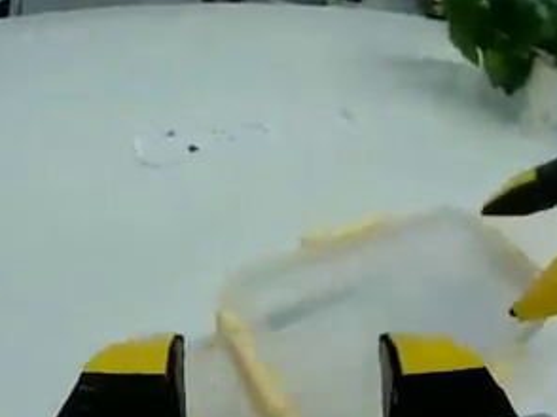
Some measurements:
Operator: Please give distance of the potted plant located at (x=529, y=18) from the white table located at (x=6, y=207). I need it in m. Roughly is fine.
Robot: About 0.69 metres.
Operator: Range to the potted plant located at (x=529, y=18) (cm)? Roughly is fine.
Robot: I'd say 46 centimetres.
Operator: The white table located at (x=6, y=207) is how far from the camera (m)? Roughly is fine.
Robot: 0.28 metres.
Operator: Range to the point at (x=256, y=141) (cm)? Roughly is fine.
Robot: About 41 centimetres from the camera.
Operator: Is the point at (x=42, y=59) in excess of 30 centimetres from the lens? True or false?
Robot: True.
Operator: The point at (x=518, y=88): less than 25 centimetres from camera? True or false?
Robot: False.
